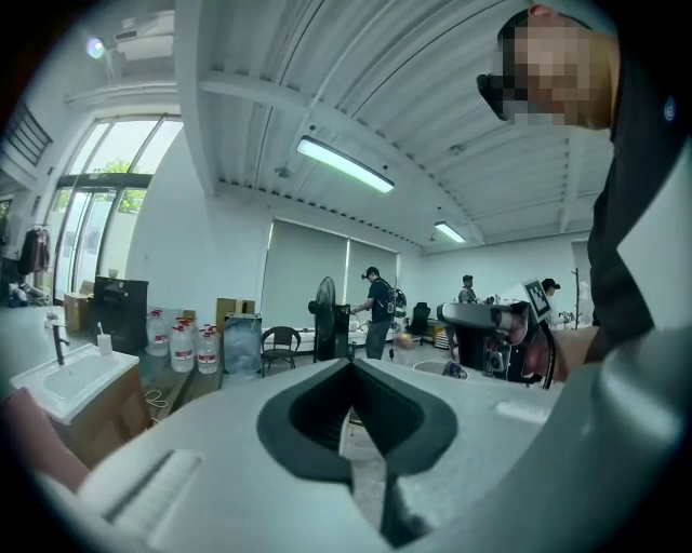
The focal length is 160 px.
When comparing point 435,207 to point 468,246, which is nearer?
point 435,207

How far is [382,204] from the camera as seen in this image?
2742mm

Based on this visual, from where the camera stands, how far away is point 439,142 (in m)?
1.292

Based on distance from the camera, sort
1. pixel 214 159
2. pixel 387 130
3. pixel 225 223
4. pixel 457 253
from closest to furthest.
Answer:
pixel 387 130 → pixel 214 159 → pixel 225 223 → pixel 457 253

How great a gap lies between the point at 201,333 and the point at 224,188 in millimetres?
2303

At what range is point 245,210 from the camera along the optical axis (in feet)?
7.853

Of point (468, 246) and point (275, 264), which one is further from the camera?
point (468, 246)

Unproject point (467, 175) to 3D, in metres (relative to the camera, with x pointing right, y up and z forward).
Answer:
(1.592, 1.368, 1.663)

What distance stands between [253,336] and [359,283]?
2.390m

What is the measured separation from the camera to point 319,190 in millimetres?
2459

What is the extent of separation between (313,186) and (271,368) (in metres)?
2.843

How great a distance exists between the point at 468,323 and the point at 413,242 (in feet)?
15.765

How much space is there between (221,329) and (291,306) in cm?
122.2

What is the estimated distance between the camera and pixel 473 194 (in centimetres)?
201.4

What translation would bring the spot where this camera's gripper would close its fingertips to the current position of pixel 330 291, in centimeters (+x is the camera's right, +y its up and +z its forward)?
(-21.0, -9.8, 179.3)

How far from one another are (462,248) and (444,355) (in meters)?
2.783

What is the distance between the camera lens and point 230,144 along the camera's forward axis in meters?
1.383

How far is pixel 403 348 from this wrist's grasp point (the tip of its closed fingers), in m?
3.684

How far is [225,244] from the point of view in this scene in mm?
2228

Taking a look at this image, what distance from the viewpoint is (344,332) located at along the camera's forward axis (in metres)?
2.733

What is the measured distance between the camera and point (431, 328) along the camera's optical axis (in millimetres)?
3641

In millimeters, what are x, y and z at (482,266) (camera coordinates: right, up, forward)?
(3309, 296, 3327)

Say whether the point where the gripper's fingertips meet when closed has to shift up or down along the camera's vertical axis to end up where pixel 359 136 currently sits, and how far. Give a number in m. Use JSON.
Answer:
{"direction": "up", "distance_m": 1.459}

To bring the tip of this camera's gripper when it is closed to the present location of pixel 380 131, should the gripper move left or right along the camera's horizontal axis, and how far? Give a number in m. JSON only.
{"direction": "right", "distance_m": 0.322}

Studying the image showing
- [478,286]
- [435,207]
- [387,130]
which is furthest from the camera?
[478,286]

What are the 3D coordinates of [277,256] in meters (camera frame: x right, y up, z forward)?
(-1.228, 0.382, 2.717)

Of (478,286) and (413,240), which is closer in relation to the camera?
(478,286)
